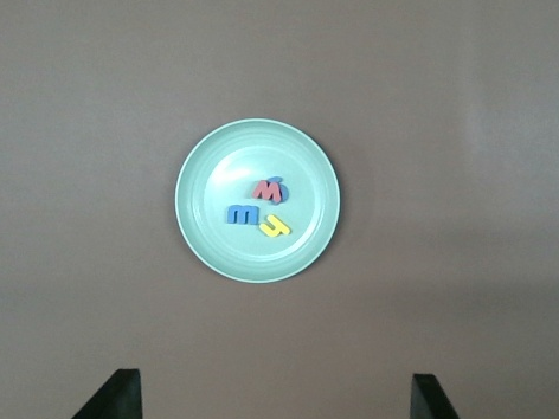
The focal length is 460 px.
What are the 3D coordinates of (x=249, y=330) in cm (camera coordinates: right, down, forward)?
(-3.9, 15.8, 59.7)

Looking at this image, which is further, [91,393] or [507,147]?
[91,393]

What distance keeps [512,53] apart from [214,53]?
371 millimetres

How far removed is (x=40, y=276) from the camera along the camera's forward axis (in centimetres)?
60.7

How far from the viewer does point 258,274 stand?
57.4 cm

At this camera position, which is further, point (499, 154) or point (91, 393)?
point (91, 393)

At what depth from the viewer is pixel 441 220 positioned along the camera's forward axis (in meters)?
0.576

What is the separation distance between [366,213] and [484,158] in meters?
0.166

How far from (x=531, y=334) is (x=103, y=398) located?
59.7cm

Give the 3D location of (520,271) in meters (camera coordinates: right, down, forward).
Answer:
(0.313, 0.081, 0.574)

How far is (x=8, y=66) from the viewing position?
0.595 metres

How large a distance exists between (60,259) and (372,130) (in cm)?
43.2

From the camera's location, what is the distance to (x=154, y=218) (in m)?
0.596

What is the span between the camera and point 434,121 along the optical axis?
1.869 feet

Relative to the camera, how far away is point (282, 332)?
59.4 cm

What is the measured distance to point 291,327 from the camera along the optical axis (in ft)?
1.945

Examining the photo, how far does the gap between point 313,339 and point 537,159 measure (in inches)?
14.50

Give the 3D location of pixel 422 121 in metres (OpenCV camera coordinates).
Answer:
(0.180, -0.111, 0.570)

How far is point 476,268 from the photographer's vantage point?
22.69 inches

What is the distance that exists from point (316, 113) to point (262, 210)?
0.139 metres

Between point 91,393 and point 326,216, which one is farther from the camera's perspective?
point 91,393
